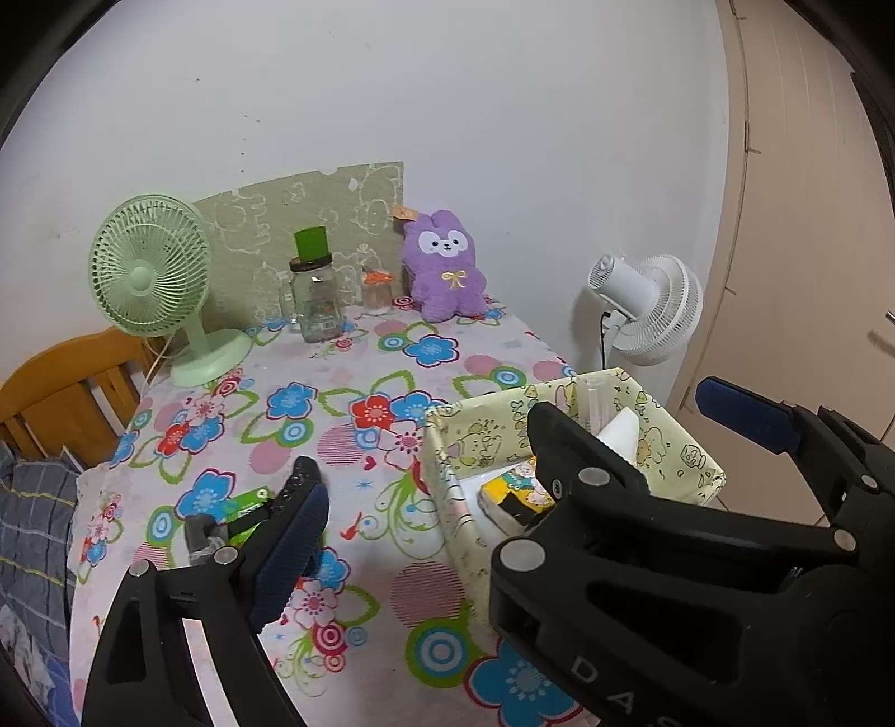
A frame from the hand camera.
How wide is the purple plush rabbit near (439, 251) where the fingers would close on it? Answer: 11.7 cm.
